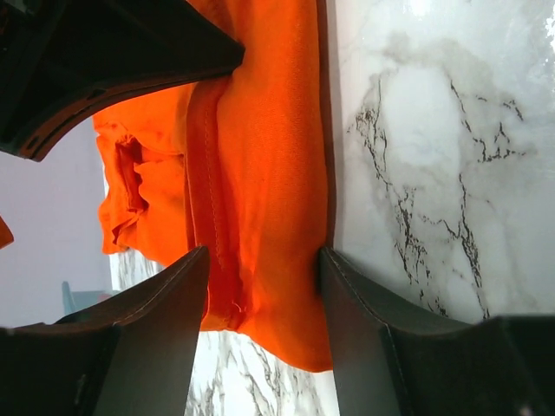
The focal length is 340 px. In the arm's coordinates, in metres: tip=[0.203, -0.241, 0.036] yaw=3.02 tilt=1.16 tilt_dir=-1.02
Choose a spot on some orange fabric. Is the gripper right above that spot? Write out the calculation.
Orange fabric: at (244, 136)
Spot straight below the gripper: (267, 254)
Offset right in the picture ~ -0.021 m
Offset up in the picture ~ 0.053 m
Picture right, in the arm's axes = (cos(yaw), sin(yaw)) = (cos(3.02), sin(3.02)) = (-0.993, 0.121)
Picture up, in the arm's axes = (-sin(yaw), cos(yaw)) = (-0.121, -0.993)
Move = offset right * picture right + offset up * picture up = -0.021 * (-0.993, 0.121) + 0.053 * (-0.121, -0.993) = (0.014, -0.055) m
New position = tip + move = (0.203, -0.241) + (0.014, -0.055) = (0.217, -0.296) m
Length of the move = sqrt(0.014**2 + (-0.055)**2) = 0.057 m
Lined up (within 0.02 m)? 0.057 >= 0.02, so no
